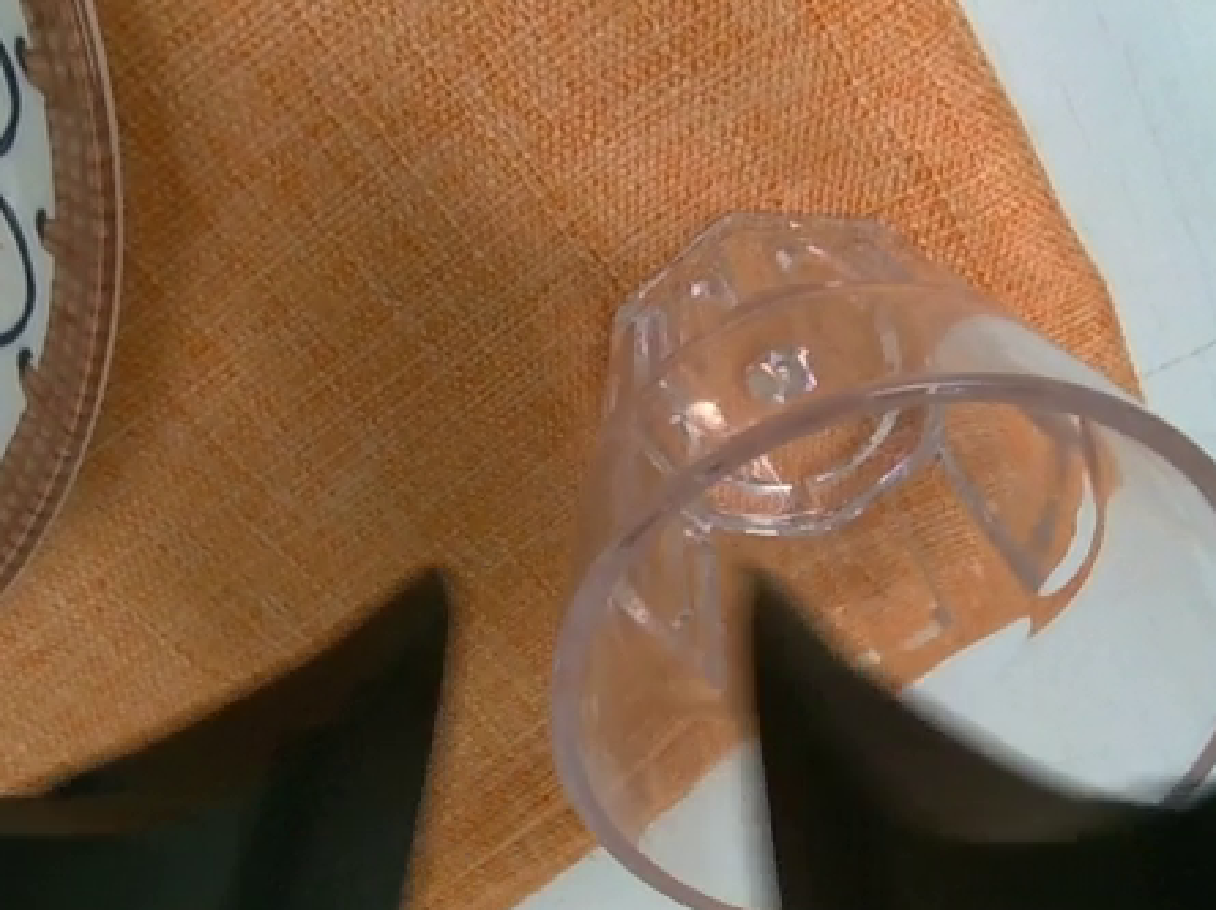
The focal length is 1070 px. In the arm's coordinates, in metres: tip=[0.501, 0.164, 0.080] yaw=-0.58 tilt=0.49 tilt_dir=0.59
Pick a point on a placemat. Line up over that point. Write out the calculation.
Placemat: at (449, 61)
Going straight down, the gripper lands at: (545, 439)
Gap right in the picture: about -0.014 m
Gap up in the picture: about 0.066 m
Picture right, in the arm's axes = (cos(yaw), sin(yaw)) = (cos(-0.58), sin(-0.58)) = (0.836, -0.548)
Picture up, in the arm's axes = (-sin(yaw), cos(yaw)) = (0.548, 0.836)
Move = gap right * picture right + gap up * picture up = -0.014 * (0.836, -0.548) + 0.066 * (0.548, 0.836) = (0.024, 0.063) m
Goal = tip + move = (0.501, 0.164) + (0.024, 0.063) = (0.525, 0.227) m
Distance to move = sqrt(0.024^2 + 0.063^2) = 0.067 m
Lined up before the move (within 0.02 m)? 0.067 >= 0.02, so no
